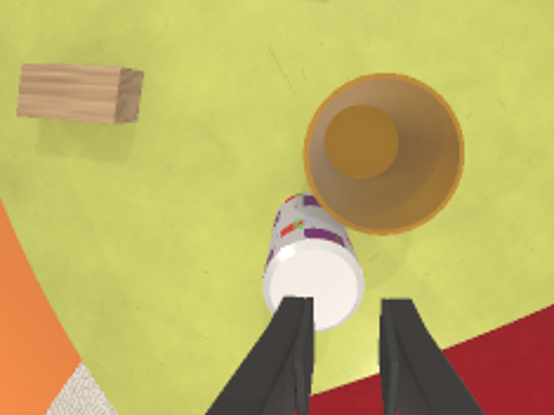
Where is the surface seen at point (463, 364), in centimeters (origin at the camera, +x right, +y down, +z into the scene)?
(38.8, 33.1, 82.2)

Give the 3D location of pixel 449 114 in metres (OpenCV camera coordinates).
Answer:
(0.093, -0.053, 0.226)

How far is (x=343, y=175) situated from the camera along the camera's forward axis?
0.33m

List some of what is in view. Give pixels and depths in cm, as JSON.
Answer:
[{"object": "block", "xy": [78, 93], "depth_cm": 28.6}, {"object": "can", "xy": [312, 262], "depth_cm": 21.6}, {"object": "cup", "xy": [383, 154], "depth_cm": 33.0}]

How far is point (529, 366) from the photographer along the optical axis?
72.0cm

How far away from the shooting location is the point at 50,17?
321 mm

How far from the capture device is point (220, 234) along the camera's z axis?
355 mm

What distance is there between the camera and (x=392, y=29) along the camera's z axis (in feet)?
1.02

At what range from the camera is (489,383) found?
0.73 metres

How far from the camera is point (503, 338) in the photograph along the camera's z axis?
84.1 cm

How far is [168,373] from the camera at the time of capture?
0.39 m
